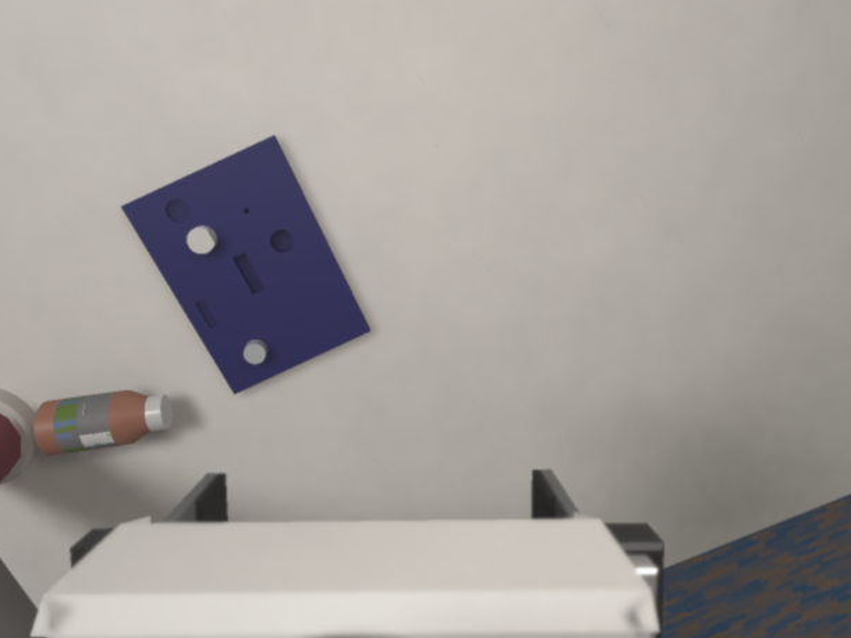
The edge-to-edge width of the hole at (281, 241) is 1.9 cm.
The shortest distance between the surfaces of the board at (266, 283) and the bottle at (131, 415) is 5.0 cm.
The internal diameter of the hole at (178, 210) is 1.9 cm.
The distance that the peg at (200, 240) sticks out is 1.1 cm.
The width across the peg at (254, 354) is 1.9 cm.
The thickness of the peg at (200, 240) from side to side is 2.1 cm.
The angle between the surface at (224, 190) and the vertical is 90 deg.
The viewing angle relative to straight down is 19 deg.
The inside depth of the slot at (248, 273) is 0.8 cm.
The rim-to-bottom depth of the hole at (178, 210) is 0.4 cm.
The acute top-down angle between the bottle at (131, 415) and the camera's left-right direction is 5 deg.
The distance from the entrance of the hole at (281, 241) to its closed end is 1.0 cm.
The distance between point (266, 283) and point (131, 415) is 15.7 cm.
